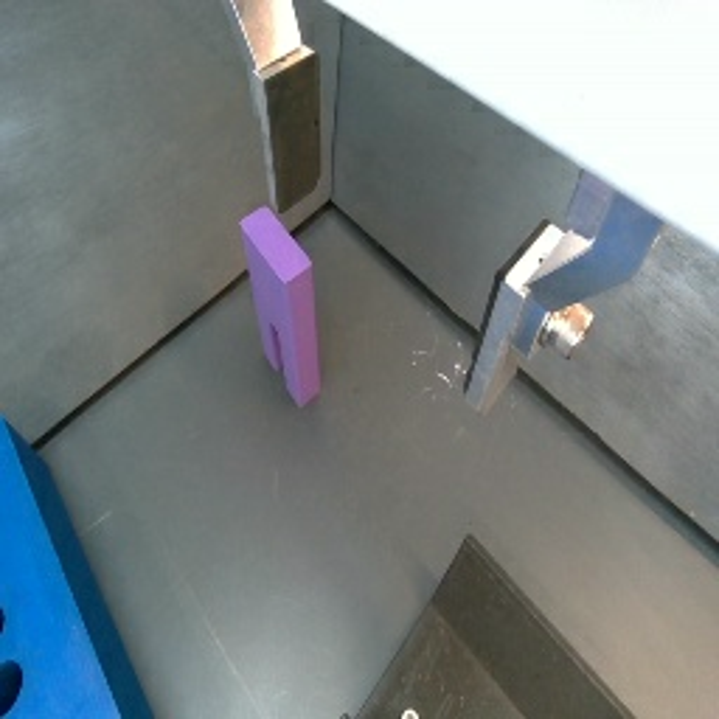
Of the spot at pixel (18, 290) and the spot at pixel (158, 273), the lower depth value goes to the spot at pixel (18, 290).
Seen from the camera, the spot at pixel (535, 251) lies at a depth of 11.1 centimetres.
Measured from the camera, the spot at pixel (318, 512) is 29.6 centimetres away.
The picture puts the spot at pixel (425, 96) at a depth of 37.6 centimetres.
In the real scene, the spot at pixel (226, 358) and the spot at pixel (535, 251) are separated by 28.4 centimetres, point to point.
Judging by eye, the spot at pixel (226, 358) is 35.4 centimetres from the camera.
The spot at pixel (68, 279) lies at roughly 31.7 centimetres from the camera.
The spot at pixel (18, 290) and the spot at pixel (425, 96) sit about 33.2 centimetres from each other.
